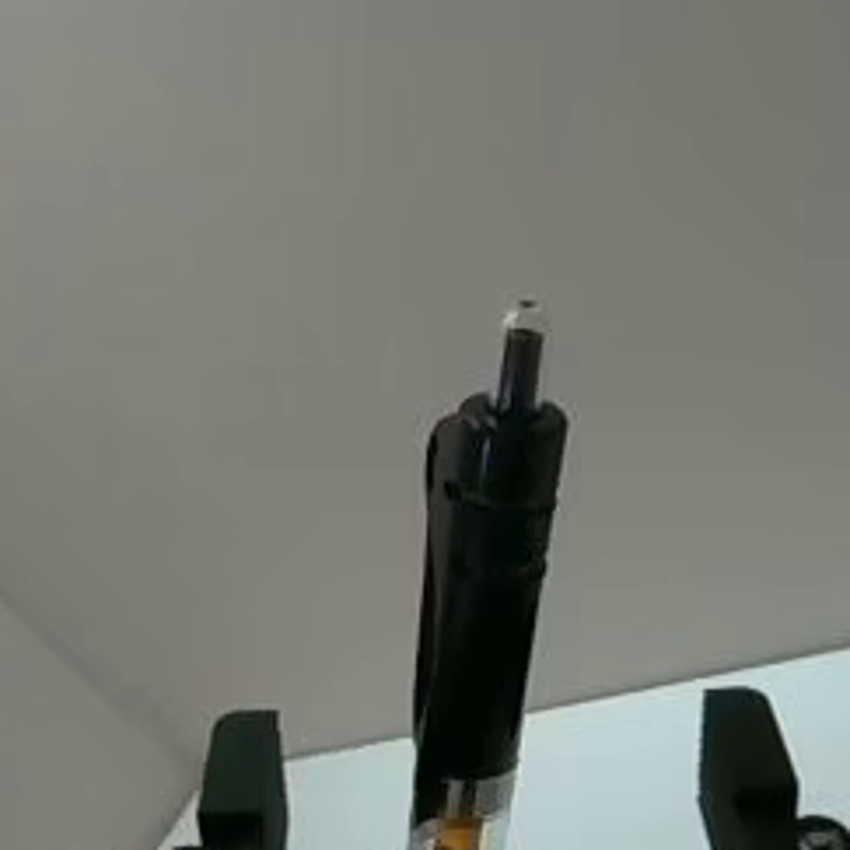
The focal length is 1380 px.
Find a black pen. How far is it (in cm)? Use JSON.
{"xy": [494, 449], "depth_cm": 15.2}
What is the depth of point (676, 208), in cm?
42.7
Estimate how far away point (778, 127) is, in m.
0.389
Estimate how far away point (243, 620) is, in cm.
76.5
